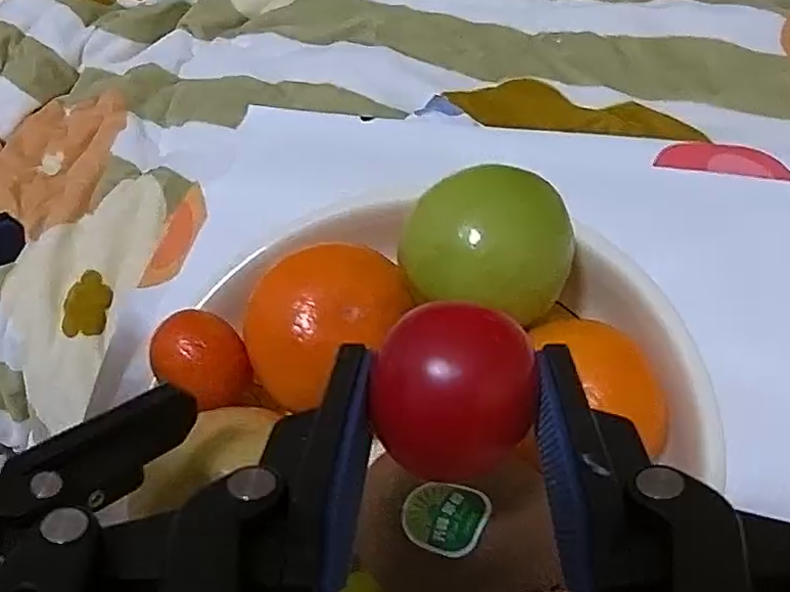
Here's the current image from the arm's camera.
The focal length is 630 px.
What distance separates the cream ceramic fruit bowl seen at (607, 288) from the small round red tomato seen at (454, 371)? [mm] 112 millimetres.
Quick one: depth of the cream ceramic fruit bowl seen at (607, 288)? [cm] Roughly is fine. 20 centimetres.
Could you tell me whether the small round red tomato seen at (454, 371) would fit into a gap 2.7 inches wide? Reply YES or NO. YES.
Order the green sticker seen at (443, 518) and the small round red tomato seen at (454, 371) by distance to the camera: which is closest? The small round red tomato.
